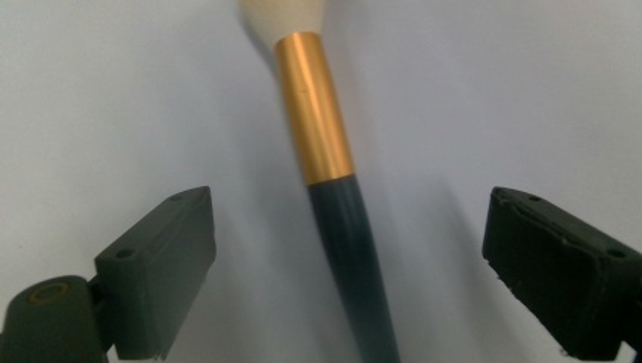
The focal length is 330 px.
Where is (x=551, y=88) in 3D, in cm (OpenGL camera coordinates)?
(8.4, 3.4, -11.8)

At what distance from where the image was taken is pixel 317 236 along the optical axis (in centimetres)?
11.6

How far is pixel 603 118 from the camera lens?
0.387ft

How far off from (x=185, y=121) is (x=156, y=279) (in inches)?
2.77

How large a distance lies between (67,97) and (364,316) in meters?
0.13

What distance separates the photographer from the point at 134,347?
0.200 ft

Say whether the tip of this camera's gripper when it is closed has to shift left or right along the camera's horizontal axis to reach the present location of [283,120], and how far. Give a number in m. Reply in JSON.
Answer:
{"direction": "left", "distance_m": 0.022}

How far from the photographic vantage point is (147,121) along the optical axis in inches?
4.65

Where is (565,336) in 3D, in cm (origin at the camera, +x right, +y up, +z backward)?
(5.0, -3.2, -6.6)

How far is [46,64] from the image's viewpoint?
11.9 centimetres

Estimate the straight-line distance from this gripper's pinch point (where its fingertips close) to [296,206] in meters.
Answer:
0.02

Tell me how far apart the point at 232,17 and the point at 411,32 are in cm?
6.5

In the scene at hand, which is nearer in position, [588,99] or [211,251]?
[211,251]

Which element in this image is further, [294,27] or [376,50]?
[376,50]

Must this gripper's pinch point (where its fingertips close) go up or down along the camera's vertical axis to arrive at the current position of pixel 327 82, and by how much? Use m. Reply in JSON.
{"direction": "up", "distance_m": 0.037}

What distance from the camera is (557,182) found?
0.12m

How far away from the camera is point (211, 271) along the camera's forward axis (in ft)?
0.38

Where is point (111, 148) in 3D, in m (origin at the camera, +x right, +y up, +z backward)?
(-0.075, 0.011, -0.118)

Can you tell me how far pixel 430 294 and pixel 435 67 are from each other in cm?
8.1

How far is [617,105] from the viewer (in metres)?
0.12

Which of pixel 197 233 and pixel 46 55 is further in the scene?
pixel 46 55

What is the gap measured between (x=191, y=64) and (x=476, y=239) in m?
0.12

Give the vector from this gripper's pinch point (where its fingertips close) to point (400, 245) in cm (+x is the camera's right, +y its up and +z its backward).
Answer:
(1.9, -1.6, -0.4)

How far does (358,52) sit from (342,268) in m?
0.08

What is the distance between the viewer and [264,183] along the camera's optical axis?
117 millimetres
